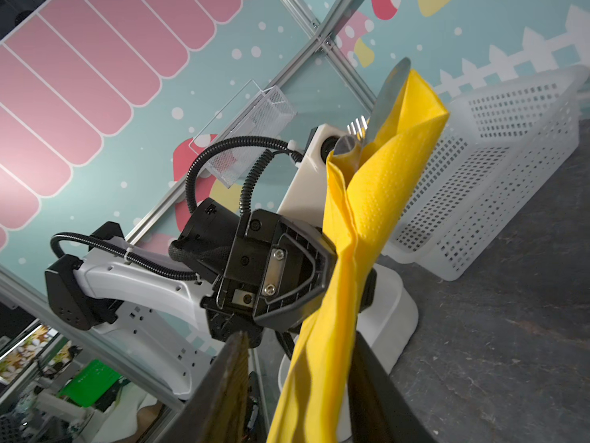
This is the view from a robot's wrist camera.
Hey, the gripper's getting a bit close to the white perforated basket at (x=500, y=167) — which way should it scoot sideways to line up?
Right.

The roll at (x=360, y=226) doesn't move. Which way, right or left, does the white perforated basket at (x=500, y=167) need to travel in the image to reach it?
Left.

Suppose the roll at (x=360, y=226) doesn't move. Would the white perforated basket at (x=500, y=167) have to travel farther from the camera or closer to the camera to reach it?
Closer.

